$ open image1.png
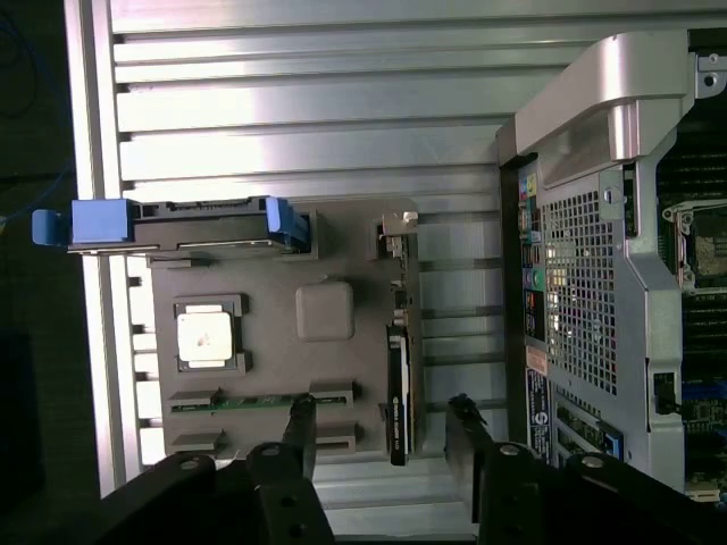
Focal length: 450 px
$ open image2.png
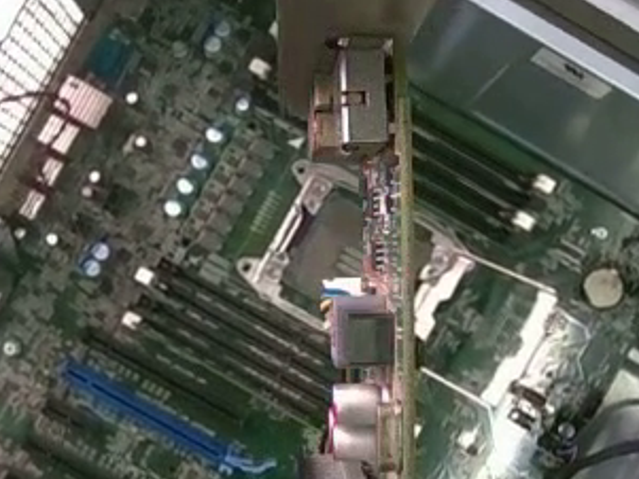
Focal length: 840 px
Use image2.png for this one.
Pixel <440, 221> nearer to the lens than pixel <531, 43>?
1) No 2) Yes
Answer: 1
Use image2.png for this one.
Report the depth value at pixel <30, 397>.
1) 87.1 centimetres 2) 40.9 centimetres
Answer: 2
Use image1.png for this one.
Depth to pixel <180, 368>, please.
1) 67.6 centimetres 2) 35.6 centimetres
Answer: 2
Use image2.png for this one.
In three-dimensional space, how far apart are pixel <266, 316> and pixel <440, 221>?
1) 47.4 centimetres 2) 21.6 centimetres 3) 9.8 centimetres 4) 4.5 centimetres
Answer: 3
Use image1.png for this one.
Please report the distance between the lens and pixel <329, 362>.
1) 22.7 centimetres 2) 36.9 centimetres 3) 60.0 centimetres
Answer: 2
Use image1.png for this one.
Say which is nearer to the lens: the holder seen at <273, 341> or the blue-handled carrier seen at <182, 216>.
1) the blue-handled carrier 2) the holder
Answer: 1
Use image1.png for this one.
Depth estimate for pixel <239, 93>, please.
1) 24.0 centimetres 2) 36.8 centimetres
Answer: 2
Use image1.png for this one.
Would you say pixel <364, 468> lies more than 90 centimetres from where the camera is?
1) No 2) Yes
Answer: 1
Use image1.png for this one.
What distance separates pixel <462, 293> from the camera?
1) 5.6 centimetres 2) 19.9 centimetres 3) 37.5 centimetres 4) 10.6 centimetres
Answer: 3
